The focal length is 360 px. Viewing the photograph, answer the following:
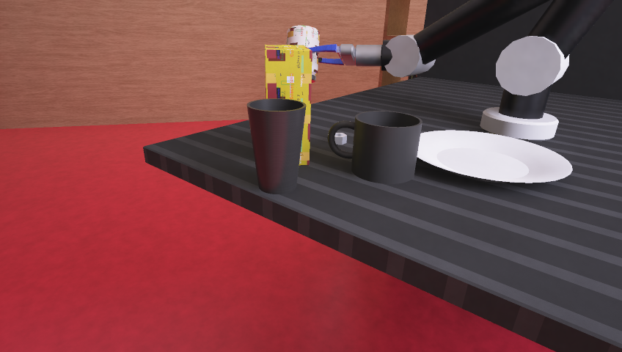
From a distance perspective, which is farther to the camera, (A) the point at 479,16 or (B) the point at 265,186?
(A) the point at 479,16

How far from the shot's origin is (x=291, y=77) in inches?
18.43

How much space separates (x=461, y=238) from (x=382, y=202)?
9.8cm

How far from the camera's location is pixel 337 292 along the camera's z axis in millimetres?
1501

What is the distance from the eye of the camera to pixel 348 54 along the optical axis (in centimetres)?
90.6

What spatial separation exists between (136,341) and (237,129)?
39.12 inches

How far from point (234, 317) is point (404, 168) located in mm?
1129

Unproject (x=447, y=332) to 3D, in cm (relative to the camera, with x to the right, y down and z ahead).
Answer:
(50.2, 57.4, 132.4)

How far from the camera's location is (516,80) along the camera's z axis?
64.1 centimetres

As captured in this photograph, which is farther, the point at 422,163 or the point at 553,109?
the point at 553,109

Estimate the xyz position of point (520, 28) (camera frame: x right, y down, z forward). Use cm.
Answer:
(66.4, -46.6, 114.5)

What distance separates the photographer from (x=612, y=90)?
105.3 centimetres

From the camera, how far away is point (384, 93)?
3.445 feet

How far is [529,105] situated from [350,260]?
119.0 centimetres

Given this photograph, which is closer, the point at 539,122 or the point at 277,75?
the point at 277,75

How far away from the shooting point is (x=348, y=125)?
491 millimetres

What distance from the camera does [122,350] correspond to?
121.6cm
